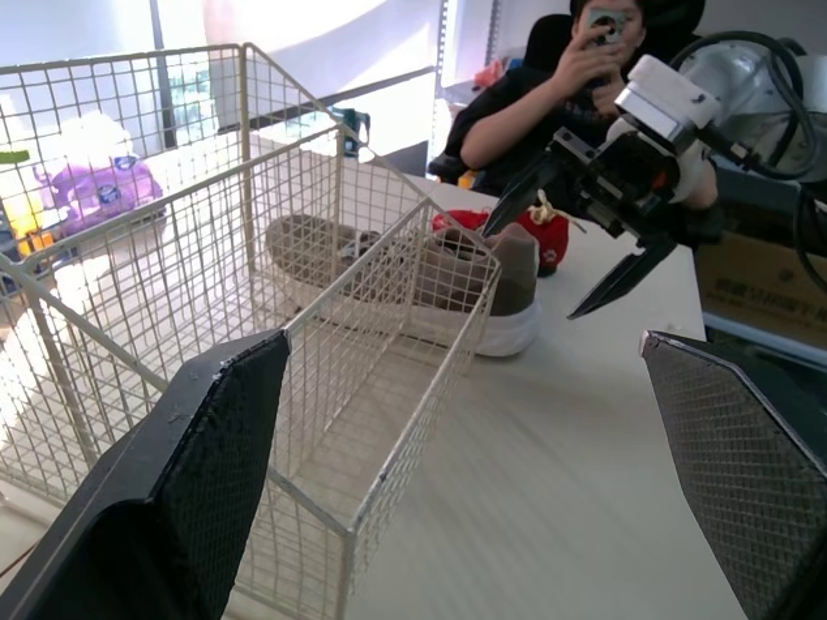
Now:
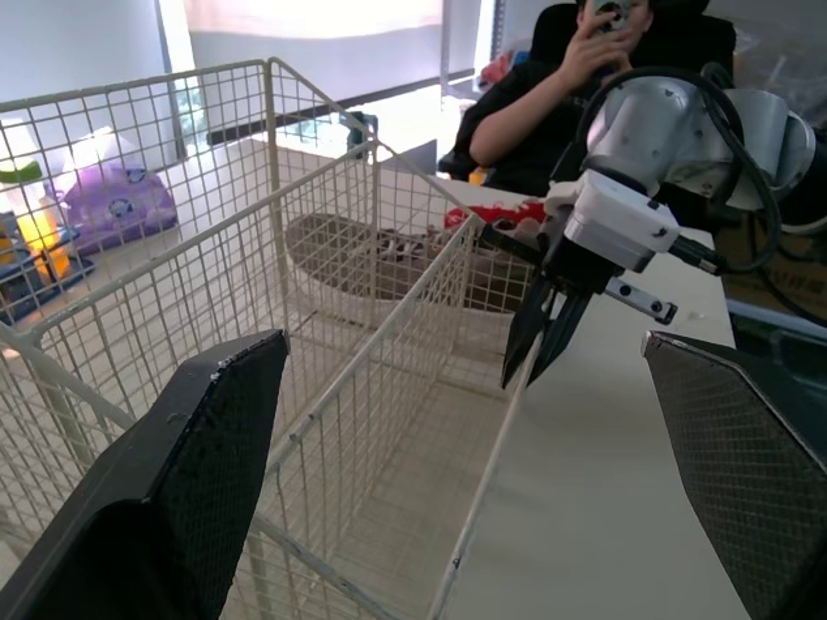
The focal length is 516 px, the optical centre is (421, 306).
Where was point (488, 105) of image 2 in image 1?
[480, 108]
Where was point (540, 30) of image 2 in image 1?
[534, 39]
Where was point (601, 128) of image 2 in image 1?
moved
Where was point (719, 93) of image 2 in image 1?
moved
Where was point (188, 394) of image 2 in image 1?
on the gripper
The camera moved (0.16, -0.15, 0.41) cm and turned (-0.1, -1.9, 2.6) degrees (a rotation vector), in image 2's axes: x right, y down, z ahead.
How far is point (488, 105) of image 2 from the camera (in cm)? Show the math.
Same point in image 1: (480, 108)
Lens distortion: small
With the camera's turn undone = (480, 108) rotated by (0.1, 1.9, -2.6) degrees = (488, 103)
Disparity in y = 103 - 105 = -2 px, too small to triangulate
Depth ≈ 119.1 cm
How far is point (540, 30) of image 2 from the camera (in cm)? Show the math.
Same point in image 1: (534, 39)
Lens distortion: small
With the camera's turn undone = (534, 39) rotated by (0.1, 1.9, -2.6) degrees = (540, 31)
Disparity in y = 31 - 30 = 1 px, too small to triangulate
Depth ≈ 129.4 cm
